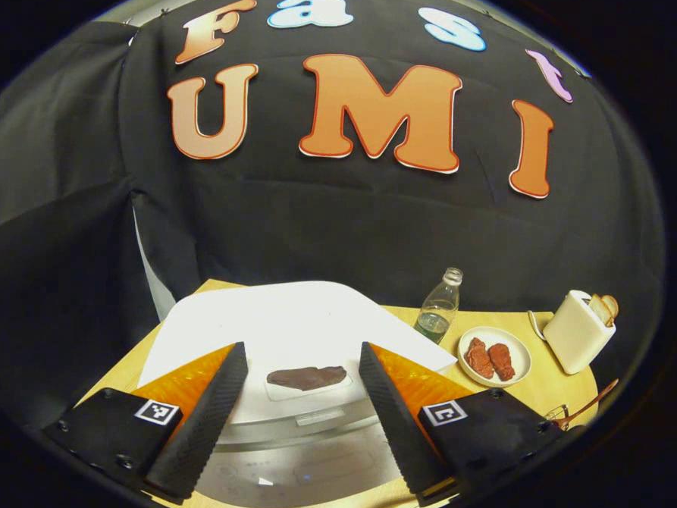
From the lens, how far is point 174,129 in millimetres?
496

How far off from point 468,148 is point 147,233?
1.024 metres

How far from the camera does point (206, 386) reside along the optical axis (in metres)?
0.086

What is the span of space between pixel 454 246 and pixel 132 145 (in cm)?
103.2

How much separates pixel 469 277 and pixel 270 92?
71.1 cm

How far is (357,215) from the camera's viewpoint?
0.543m

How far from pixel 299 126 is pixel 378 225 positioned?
0.312 metres

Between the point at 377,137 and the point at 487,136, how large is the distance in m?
0.268

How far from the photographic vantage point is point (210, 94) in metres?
0.429

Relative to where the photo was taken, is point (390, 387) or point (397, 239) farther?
point (397, 239)

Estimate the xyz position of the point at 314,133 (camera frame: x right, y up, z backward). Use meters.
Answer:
(-0.042, 0.293, -0.459)

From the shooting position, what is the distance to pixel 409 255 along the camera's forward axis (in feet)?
1.881

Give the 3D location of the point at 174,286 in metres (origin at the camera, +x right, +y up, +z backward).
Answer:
(-0.649, -0.154, -0.798)

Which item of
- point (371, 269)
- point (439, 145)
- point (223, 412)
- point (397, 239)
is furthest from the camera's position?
point (371, 269)

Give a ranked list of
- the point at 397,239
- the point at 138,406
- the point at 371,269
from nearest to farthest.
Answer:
the point at 138,406, the point at 397,239, the point at 371,269

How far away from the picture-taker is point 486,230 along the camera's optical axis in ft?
1.703

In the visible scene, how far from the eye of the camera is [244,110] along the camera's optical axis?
445 millimetres

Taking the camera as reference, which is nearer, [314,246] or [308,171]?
[308,171]

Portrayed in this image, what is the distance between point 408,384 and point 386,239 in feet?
1.583

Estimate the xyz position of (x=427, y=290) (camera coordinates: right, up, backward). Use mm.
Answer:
(239, -107, -611)

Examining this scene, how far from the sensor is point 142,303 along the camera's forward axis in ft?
2.342

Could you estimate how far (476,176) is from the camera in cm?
46.4

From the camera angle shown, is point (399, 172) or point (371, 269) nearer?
point (399, 172)
